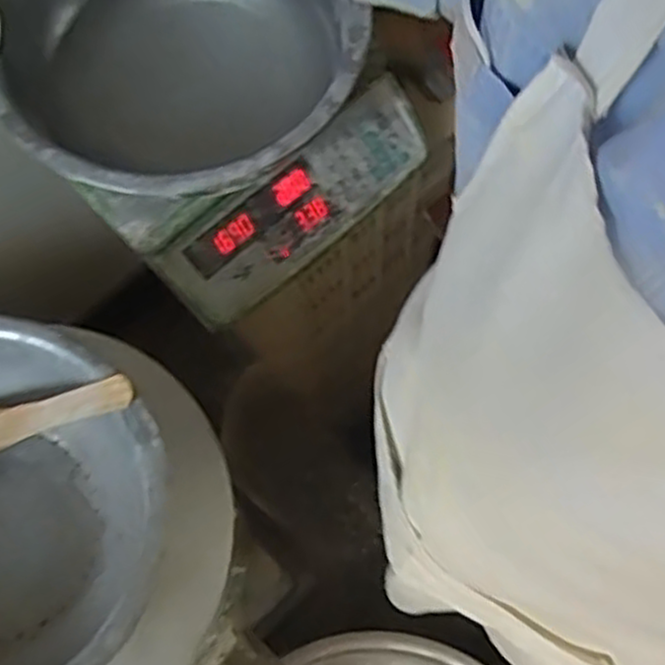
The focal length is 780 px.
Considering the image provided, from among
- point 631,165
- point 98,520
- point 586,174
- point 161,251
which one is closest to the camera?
point 631,165

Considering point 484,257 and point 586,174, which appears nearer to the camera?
point 586,174

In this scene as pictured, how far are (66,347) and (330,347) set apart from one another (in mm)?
626

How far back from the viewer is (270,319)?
1.057m

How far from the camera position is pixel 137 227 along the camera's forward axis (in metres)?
0.762

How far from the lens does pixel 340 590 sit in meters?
1.301

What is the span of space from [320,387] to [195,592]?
0.662 meters

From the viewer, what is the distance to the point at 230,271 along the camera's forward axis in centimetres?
80.1

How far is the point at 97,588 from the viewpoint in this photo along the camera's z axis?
1.980 feet

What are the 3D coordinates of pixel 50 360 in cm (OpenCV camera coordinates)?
(-22.1, 2.3, 62.5)

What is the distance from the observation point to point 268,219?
814 millimetres

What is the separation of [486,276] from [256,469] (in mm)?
1002

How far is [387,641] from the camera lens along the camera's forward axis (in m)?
1.100

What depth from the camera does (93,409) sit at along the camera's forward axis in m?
0.597

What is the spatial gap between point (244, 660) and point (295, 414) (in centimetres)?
44.1

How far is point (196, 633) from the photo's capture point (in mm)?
620

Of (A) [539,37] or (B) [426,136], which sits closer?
(A) [539,37]

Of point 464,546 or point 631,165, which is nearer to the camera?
point 631,165

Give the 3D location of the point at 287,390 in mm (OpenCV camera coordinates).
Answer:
(-73, 97, 1277)

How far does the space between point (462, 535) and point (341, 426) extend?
908 mm

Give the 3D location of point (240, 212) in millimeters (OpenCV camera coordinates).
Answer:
(-91, -119, 804)

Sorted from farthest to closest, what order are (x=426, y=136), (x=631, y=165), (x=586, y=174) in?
(x=426, y=136), (x=586, y=174), (x=631, y=165)

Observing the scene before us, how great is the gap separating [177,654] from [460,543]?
0.288 meters
